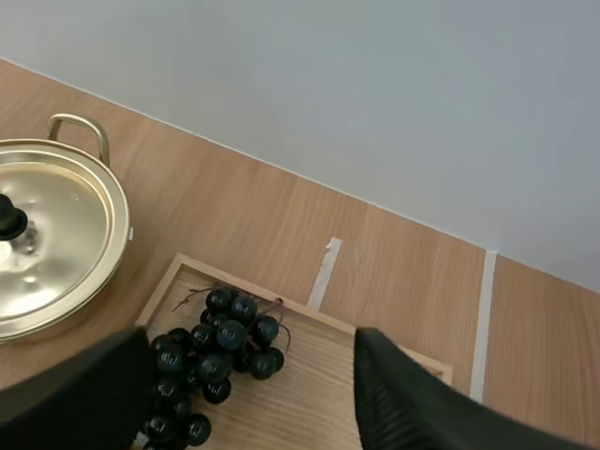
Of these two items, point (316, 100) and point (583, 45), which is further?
point (316, 100)

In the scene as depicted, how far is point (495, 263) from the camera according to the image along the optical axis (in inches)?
18.31

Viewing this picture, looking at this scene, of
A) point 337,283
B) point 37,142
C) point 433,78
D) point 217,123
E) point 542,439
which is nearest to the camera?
point 542,439

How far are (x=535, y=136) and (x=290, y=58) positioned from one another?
0.683 feet

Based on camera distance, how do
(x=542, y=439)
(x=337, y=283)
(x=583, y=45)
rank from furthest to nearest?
(x=337, y=283) > (x=583, y=45) > (x=542, y=439)

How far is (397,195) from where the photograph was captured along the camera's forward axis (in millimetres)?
454

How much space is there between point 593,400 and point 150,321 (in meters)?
0.412

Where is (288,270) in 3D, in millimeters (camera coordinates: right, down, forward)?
(-11, 44, 420)

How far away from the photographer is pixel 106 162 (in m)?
0.369

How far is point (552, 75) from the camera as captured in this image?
0.301 metres

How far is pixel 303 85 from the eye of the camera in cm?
38.2

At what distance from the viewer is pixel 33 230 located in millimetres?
318

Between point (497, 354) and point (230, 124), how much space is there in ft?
1.151

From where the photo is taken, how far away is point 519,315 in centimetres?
43.7

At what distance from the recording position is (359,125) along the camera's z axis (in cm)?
39.7

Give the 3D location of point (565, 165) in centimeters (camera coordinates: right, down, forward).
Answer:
(21.9, -4.9, 35.5)

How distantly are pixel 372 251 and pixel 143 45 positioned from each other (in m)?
0.299

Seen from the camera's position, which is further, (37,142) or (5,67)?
(5,67)

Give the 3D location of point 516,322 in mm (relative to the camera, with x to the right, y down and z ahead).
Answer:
(218, 99, 432)

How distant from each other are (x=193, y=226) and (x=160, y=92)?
147 mm

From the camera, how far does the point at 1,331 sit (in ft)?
0.910

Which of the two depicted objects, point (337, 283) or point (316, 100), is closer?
point (316, 100)

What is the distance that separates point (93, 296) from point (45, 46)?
0.308 meters
